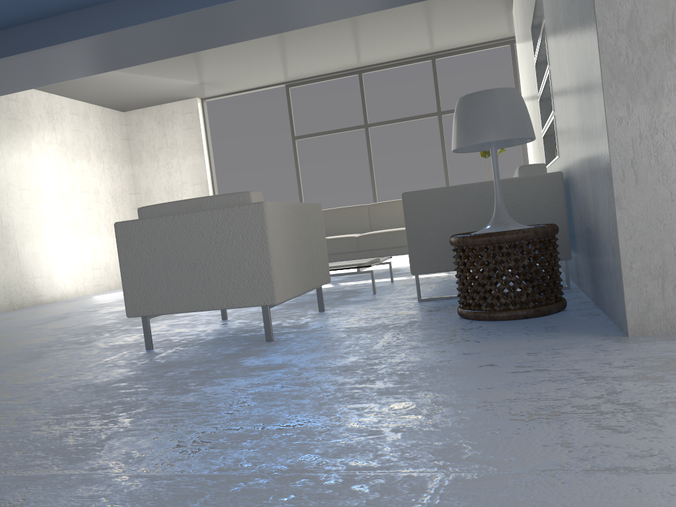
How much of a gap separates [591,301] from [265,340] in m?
1.42

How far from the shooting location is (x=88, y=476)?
1198 millimetres

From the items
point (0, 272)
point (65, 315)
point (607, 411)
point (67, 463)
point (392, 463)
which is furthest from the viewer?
point (0, 272)

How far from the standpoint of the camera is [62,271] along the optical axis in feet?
22.9

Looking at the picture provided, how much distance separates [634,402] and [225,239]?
1719 millimetres

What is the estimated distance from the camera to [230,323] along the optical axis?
322cm

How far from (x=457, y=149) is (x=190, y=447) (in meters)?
1.79

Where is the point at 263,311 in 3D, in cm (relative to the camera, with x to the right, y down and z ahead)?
(-32, 25, 249)

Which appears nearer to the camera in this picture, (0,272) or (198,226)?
(198,226)

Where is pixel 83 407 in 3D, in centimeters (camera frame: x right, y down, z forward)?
(-77, 46, 176)

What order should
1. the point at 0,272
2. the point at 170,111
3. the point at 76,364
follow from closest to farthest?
1. the point at 76,364
2. the point at 0,272
3. the point at 170,111

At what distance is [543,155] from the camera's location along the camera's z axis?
4.24m

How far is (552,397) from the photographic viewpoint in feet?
4.37

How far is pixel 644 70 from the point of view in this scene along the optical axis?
1.75 meters

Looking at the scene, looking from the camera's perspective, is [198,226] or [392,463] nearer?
[392,463]

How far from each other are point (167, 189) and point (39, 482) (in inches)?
297

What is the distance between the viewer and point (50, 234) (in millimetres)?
6862

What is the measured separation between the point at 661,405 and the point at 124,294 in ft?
7.18

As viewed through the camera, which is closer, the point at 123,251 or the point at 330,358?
the point at 330,358

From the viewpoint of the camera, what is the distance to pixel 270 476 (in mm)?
1086

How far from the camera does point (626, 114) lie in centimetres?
177

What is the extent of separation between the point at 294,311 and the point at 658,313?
78.9 inches

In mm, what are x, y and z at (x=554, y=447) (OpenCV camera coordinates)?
(392, 352, 1063)
